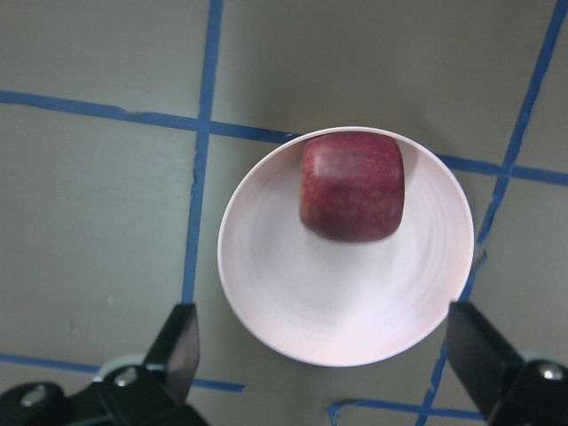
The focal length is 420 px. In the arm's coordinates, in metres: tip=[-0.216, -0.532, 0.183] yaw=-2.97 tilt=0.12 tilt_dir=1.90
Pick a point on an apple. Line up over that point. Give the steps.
Apple: pixel (351, 179)
Spot straight below the gripper: (309, 216)
Error right in the picture ≈ 0.026 m
Error up in the picture ≈ 0.025 m
Picture right, in the arm's axes = (cos(yaw), sin(yaw)) = (cos(-2.97), sin(-2.97)) = (-0.985, -0.171)
Picture up, in the arm's axes = (-sin(yaw), cos(yaw)) = (0.171, -0.985)
Move = error right · picture right + error up · picture up = 0.026 · (-0.985, -0.171) + 0.025 · (0.171, -0.985) = (-0.021, -0.029) m
Goal = tip + move = (-0.216, -0.532) + (-0.021, -0.029) = (-0.237, -0.561) m
Distance to move = √((-0.021)² + (-0.029)²) = 0.036 m
Already lined up (within 0.02 m)? 0.036 ≥ 0.02, so no
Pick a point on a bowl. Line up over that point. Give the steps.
Bowl: pixel (330, 303)
Spot straight below the gripper: (309, 216)
Error right in the picture ≈ 0.020 m
Error up in the picture ≈ -0.105 m
Picture right, in the arm's axes = (cos(yaw), sin(yaw)) = (cos(-2.97), sin(-2.97)) = (-0.985, -0.171)
Picture up, in the arm's axes = (-sin(yaw), cos(yaw)) = (0.171, -0.985)
Move = error right · picture right + error up · picture up = 0.020 · (-0.985, -0.171) + (-0.105) · (0.171, -0.985) = (-0.038, 0.100) m
Goal = tip + move = (-0.216, -0.532) + (-0.038, 0.100) = (-0.254, -0.432) m
Distance to move = √((-0.038)² + 0.100²) = 0.107 m
Already lined up (within 0.02 m)? 0.107 ≥ 0.02, so no
